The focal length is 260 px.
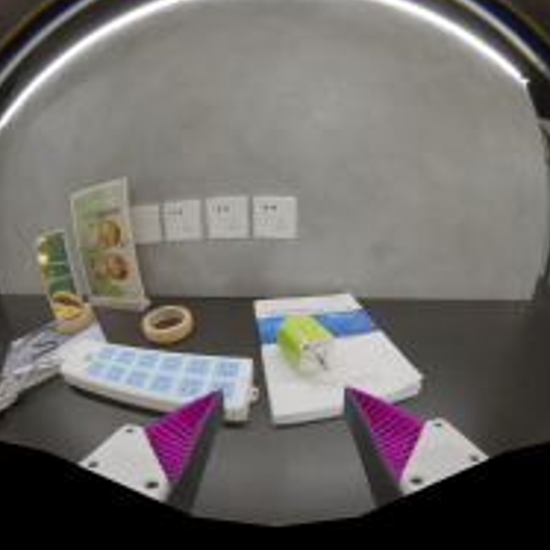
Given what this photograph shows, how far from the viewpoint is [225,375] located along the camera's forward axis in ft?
1.046

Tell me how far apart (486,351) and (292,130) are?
23.55 inches

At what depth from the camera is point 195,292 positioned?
0.605 m

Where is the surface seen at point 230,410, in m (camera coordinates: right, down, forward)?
(-0.053, 0.159, 0.272)

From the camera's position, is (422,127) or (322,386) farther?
(422,127)

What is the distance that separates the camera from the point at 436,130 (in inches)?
17.23

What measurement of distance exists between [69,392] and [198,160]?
515mm

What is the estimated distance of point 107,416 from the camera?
0.260 meters

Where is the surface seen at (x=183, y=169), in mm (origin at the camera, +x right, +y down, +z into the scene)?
(-196, -232, 501)

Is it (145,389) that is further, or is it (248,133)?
(248,133)

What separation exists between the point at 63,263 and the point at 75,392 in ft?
0.902

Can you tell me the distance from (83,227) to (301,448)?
65.5cm

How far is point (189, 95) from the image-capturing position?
437 millimetres

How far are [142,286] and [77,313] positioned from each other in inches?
6.94

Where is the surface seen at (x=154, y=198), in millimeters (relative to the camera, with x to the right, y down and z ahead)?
(-274, -179, 524)

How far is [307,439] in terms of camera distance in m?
0.255

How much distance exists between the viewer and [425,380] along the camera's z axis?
12.83 inches

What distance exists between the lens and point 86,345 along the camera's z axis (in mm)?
350

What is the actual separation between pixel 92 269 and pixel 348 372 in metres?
0.634

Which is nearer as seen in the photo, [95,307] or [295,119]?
[295,119]

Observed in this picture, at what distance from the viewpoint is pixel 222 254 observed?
568mm

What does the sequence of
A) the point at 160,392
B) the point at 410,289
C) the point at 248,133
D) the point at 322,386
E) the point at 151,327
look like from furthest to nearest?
the point at 410,289 → the point at 248,133 → the point at 151,327 → the point at 322,386 → the point at 160,392

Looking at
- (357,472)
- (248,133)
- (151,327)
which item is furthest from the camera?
(248,133)
